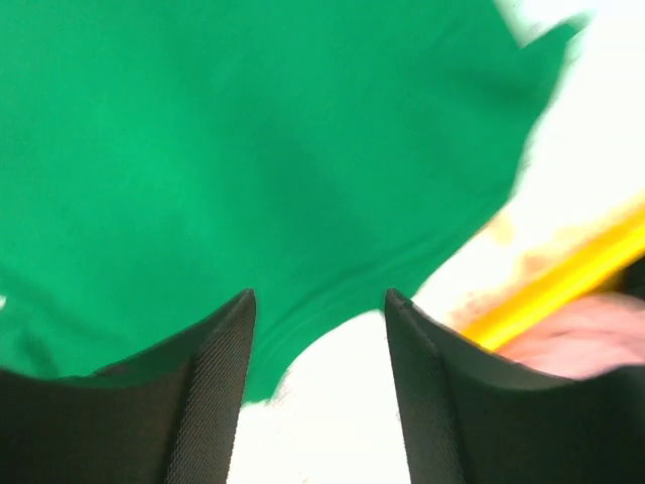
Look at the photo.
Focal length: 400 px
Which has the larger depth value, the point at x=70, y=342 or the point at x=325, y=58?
The point at x=70, y=342
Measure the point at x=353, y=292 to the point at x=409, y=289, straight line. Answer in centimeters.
5.1 cm
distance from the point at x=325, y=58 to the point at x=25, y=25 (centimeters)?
25.2 cm
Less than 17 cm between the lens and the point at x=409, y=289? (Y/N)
N
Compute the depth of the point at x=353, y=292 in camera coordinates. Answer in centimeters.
36.2 cm
